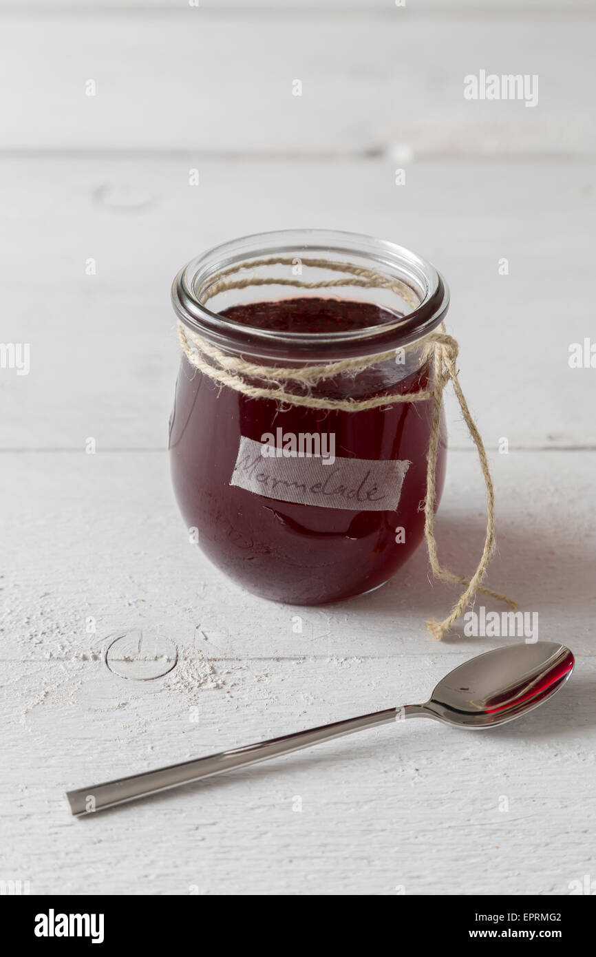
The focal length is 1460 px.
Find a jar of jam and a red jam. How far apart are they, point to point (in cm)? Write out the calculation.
Jar of jam: at (307, 411), depth: about 37.7 cm
Red jam: at (299, 527), depth: about 39.1 cm
Gap across the image: about 3.1 cm
Depth gap = 39.1 - 37.7 = 1.4 cm
Distance = sqrt(gap across the image^2 + depth gap^2) = sqrt(3.1^2 + 1.4^2) = 3.4 cm
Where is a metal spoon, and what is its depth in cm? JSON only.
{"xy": [449, 702], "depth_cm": 38.6}
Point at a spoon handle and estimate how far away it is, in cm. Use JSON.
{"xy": [215, 763], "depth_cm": 36.6}
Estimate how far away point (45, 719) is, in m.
0.39
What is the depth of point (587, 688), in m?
0.40
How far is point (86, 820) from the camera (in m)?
0.36
